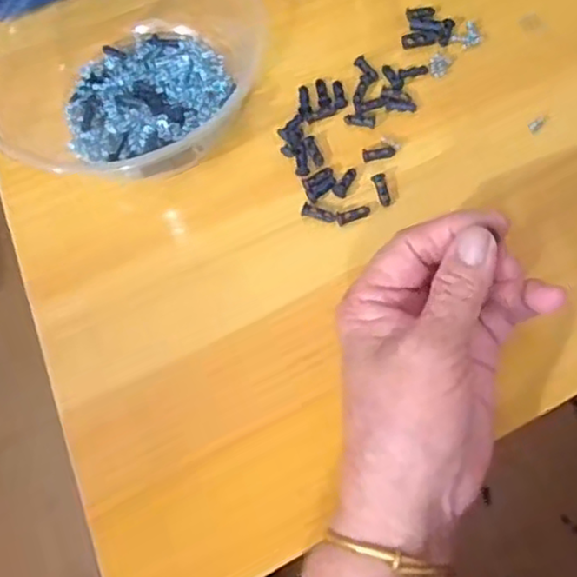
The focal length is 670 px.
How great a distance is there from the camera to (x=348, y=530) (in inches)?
10.08

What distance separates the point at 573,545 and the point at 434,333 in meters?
0.605

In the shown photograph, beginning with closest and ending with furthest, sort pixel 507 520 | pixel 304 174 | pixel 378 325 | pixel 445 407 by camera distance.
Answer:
pixel 445 407 < pixel 378 325 < pixel 304 174 < pixel 507 520

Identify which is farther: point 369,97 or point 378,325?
point 369,97

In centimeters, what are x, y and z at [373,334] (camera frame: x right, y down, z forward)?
(3.4, 1.6, 26.3)

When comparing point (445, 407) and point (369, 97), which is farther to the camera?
point (369, 97)

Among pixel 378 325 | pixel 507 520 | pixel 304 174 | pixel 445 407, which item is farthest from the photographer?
pixel 507 520

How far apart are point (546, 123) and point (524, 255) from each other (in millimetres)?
77

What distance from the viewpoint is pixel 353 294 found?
0.274 meters

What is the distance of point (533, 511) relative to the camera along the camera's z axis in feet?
2.449

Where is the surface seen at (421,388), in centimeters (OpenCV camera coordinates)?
(4.8, 3.3, 24.2)

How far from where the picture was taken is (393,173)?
0.332 metres

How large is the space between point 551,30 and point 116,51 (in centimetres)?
24.6

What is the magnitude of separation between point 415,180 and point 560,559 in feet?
1.848

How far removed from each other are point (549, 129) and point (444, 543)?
0.667 ft

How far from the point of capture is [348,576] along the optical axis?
25.1cm

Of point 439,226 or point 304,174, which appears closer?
point 439,226

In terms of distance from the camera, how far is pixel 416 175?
331mm

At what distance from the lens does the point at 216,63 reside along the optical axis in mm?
354

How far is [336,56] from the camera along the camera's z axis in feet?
1.162

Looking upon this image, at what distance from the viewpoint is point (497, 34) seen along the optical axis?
1.143ft

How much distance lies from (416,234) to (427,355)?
53mm

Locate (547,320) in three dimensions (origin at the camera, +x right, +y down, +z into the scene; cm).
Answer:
(12.0, 1.4, 30.3)
